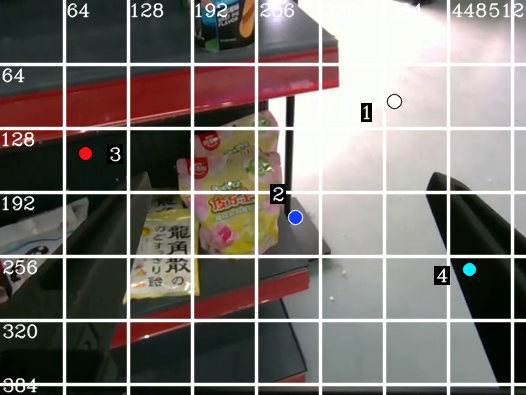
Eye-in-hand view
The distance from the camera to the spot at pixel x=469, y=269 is 9.9 centimeters.
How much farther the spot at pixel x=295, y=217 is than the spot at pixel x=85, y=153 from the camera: 66.1 centimeters.
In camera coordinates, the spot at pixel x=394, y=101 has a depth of 205.7 centimeters.
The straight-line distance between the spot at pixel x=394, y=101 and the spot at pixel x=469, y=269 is 215.3 centimeters.
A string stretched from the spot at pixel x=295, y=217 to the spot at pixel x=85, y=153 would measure 85.2 centimeters.
